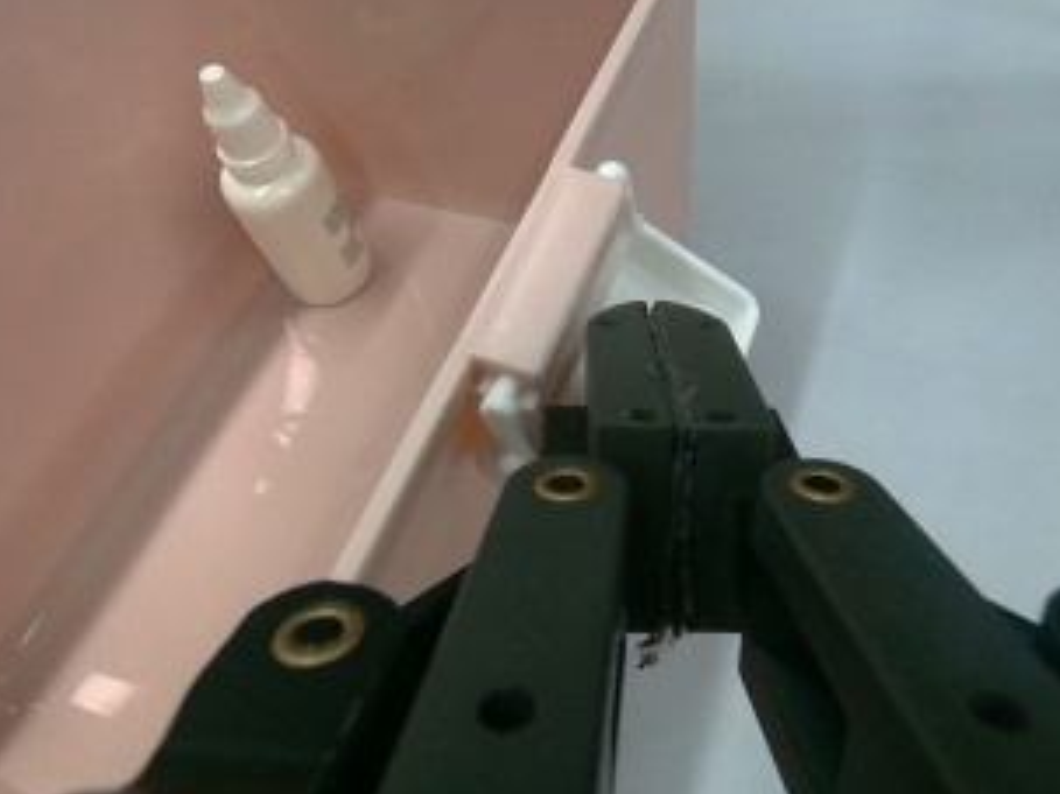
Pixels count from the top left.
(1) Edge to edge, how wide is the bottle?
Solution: 2.8 centimetres
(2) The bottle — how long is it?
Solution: 7.9 centimetres
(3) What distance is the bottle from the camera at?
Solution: 21.4 centimetres
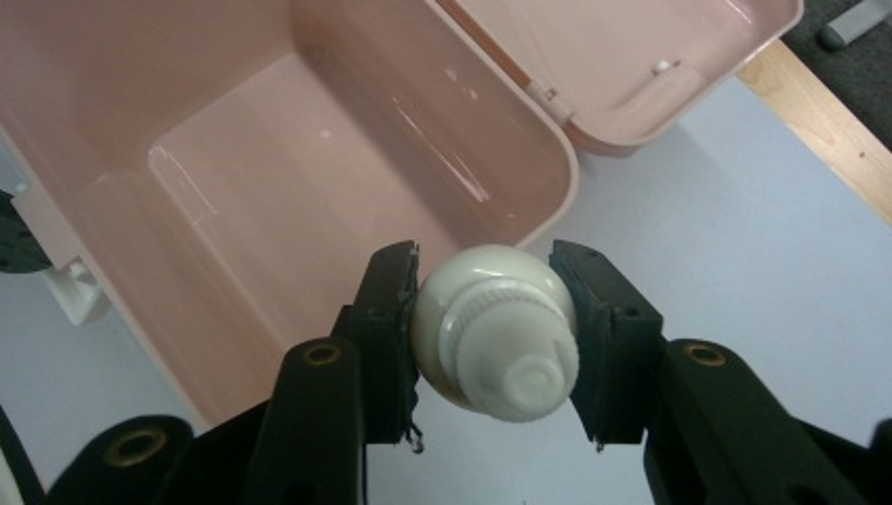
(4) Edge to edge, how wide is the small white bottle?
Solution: 2.8 centimetres
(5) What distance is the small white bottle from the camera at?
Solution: 7.4 centimetres
